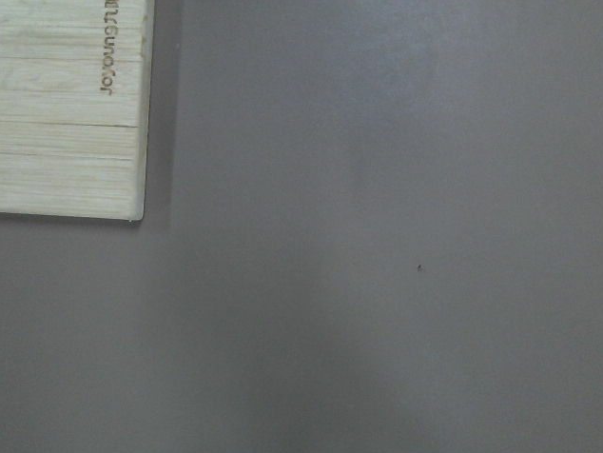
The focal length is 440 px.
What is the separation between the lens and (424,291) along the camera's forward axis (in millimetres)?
307

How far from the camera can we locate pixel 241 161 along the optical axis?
12.45 inches

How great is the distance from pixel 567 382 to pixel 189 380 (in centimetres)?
26.5

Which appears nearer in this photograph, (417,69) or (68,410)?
(417,69)

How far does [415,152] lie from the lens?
1.004 feet

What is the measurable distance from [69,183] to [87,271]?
2.61 inches

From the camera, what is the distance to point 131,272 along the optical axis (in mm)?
324

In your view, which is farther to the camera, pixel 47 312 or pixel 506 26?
pixel 47 312

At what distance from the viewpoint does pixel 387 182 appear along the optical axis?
308 millimetres

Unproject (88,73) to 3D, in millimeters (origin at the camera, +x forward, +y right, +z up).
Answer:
(307, -148, 107)

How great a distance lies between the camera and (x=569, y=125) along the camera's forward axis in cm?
29.7

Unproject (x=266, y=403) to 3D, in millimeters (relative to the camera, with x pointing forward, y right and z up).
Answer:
(317, -25, -128)

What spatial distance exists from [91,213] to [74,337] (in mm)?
96

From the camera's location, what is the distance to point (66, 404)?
33.0 cm

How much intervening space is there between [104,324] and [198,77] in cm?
19.5

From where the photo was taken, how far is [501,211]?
11.87 inches

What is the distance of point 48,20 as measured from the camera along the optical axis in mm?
309

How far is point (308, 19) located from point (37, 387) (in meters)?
0.338

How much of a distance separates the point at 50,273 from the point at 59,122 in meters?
0.112

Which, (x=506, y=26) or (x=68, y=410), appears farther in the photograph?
(x=68, y=410)

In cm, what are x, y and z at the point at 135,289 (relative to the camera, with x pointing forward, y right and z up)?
(32.4, -12.2, -4.7)
